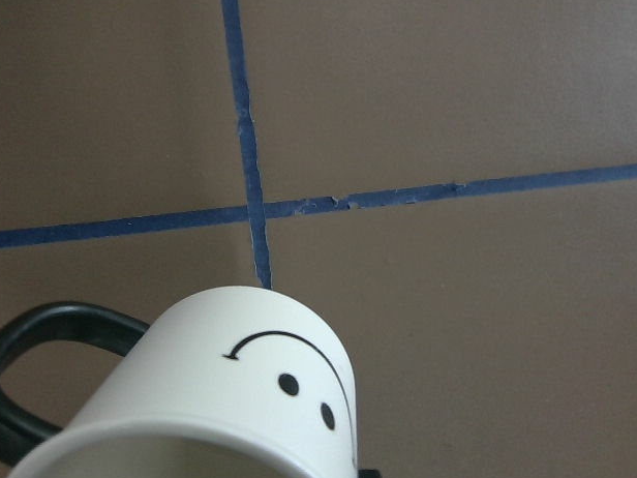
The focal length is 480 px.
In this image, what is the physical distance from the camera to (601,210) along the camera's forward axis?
0.996ft

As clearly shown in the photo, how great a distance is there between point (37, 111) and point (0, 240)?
0.248 feet

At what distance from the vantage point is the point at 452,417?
299 mm

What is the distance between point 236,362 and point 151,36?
0.739 ft

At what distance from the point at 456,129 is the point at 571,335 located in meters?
0.149

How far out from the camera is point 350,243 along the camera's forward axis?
0.288m

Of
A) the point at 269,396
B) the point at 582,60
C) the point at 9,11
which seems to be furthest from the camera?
the point at 582,60

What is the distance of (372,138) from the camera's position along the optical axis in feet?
0.941

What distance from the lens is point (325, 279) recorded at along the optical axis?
0.942 feet

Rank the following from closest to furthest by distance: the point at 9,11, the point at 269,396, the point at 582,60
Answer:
the point at 269,396, the point at 9,11, the point at 582,60

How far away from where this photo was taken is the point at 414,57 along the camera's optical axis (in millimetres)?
287

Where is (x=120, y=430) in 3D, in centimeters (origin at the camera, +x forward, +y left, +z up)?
(9.4, 3.9, -3.8)

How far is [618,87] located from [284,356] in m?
0.292

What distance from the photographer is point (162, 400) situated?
0.099 m

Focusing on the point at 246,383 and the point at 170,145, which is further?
the point at 170,145

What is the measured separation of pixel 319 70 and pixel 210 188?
9.4 cm

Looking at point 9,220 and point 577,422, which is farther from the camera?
point 577,422

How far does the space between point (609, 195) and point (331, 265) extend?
18.2 centimetres

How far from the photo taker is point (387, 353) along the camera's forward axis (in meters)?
0.293

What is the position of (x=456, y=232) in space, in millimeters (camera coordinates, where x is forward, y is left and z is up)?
(294, -84, 4)

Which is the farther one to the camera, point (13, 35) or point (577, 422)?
point (577, 422)

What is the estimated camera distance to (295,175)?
283mm

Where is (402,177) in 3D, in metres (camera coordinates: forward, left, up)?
(0.289, -0.051, 0.037)
